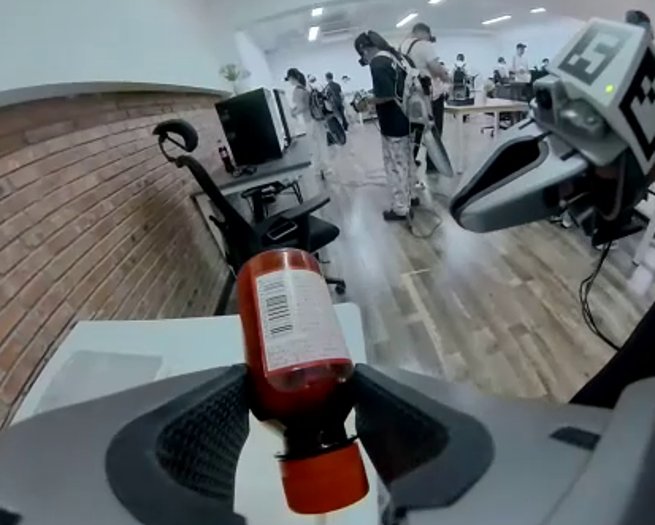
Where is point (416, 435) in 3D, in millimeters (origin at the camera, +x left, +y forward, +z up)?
(-32, 74, -61)

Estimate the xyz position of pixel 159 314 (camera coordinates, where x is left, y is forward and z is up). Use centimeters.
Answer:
(76.0, 93.3, -25.3)

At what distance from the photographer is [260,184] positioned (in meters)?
1.367

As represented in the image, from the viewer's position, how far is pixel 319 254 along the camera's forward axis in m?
1.863

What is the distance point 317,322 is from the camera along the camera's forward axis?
0.333ft

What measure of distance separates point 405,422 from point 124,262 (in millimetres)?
1100

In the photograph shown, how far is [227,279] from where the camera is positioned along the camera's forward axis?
5.646 feet

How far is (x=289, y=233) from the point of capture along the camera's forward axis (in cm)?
131.3

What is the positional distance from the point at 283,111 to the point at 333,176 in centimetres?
166.5

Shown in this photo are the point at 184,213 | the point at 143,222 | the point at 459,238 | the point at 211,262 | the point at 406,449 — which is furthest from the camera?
the point at 459,238

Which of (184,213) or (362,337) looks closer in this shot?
(362,337)

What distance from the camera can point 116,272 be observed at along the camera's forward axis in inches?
28.56

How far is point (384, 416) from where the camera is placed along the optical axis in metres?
0.090

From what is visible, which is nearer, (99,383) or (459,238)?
(99,383)

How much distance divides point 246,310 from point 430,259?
1687 millimetres

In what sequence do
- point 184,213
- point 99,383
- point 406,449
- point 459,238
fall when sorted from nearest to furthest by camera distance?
point 406,449
point 99,383
point 184,213
point 459,238

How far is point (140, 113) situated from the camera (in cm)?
91.1

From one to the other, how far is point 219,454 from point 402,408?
7.8cm

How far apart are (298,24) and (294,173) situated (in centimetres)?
443.1

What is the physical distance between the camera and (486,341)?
3.505ft

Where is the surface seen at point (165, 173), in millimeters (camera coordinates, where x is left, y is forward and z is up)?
(914, 1125, 504)

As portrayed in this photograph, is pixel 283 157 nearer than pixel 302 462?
No

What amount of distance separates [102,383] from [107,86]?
1123 mm
